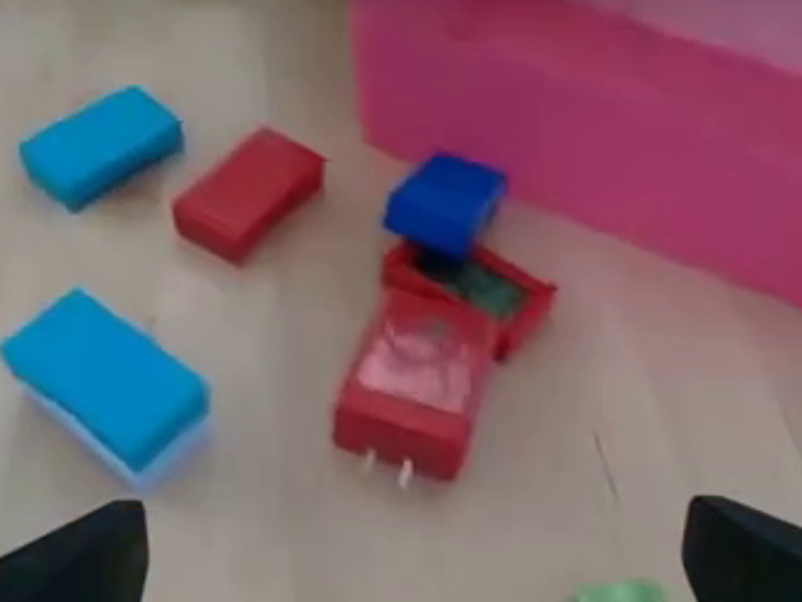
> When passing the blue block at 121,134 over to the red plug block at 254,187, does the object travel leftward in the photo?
no
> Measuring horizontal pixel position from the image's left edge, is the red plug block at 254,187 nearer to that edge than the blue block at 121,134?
no
